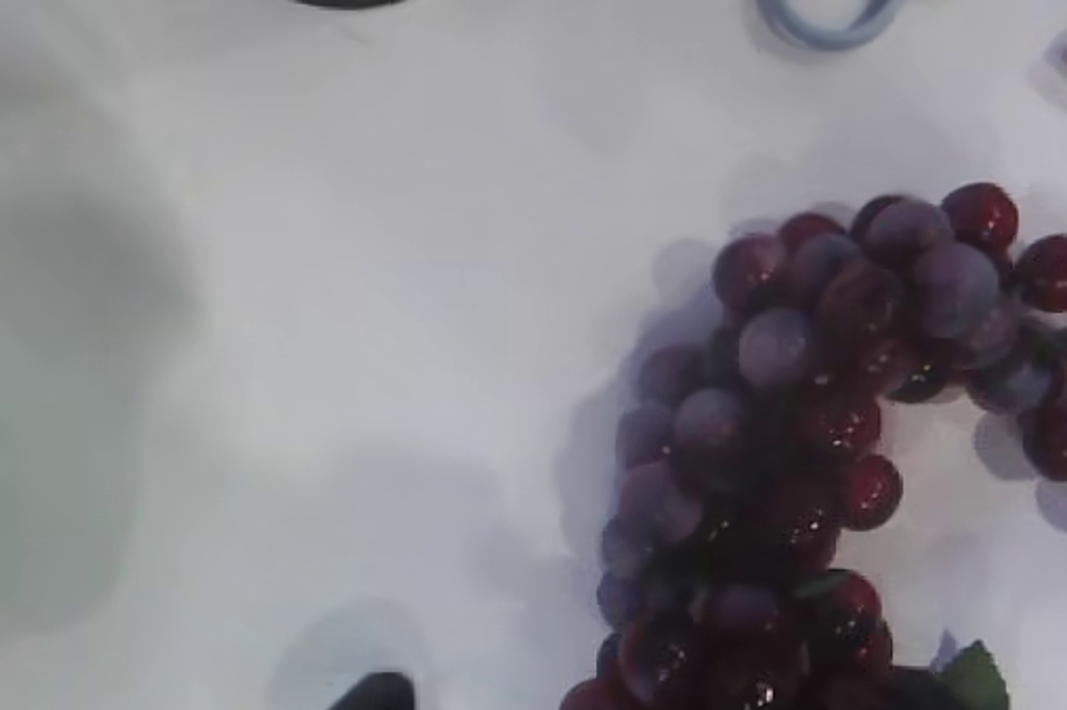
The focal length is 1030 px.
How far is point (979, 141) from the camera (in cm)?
27.0
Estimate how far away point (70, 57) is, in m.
0.270
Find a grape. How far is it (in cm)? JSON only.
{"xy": [1057, 267], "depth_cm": 23.9}
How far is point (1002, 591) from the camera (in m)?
0.266
